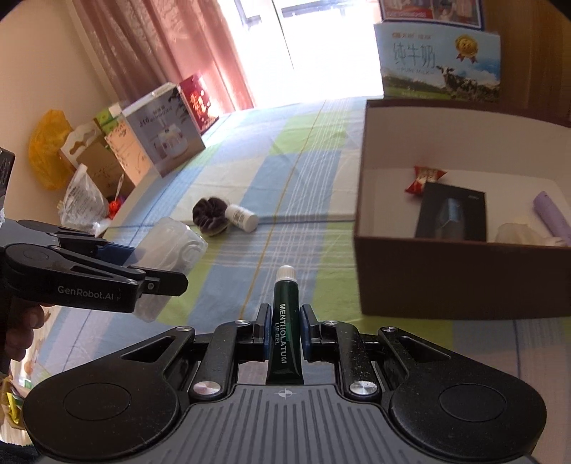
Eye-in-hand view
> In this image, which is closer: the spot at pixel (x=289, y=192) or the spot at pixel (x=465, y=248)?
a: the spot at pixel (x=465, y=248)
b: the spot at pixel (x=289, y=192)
a
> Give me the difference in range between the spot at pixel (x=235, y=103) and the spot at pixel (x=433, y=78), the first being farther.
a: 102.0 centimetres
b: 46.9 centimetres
a
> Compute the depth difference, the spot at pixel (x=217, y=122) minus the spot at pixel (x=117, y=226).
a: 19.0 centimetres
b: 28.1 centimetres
a
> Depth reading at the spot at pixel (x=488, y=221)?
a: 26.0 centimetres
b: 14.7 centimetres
a
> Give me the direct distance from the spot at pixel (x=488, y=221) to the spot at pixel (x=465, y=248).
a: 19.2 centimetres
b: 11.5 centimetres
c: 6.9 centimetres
a
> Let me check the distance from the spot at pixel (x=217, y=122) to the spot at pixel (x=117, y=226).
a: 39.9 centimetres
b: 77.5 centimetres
a
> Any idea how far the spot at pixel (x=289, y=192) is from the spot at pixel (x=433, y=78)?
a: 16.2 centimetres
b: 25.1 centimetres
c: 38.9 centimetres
c
